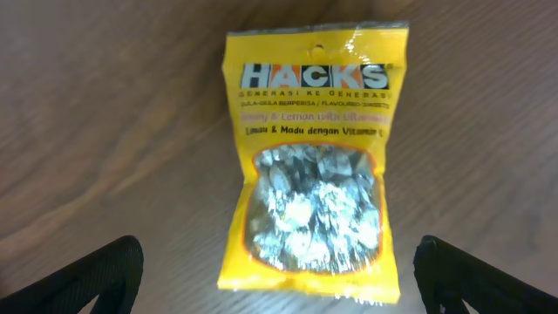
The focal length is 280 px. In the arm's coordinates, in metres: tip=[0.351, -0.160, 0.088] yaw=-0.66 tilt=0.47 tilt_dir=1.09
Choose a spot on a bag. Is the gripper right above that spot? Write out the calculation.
Bag: at (315, 77)
Going straight down, the gripper lands at: (287, 220)
Gap right in the image ≈ 0.016 m
Gap up in the image ≈ 0.082 m
Image right, in the arm's axes = (cos(yaw), sin(yaw)) = (cos(-0.66), sin(-0.66)) = (0.790, -0.613)
Image up, in the arm's axes = (-sin(yaw), cos(yaw)) = (0.613, 0.790)
Move = gap right × image right + gap up × image up = 0.016 × (0.790, -0.613) + 0.082 × (0.613, 0.790) = (0.063, 0.055) m
Goal = tip + move = (0.351, -0.160) + (0.063, 0.055) = (0.414, -0.105) m
Length of the move = √(0.063² + 0.055²) = 0.084 m
Lined up (within 0.02 m)? 0.084 ≥ 0.02, so no
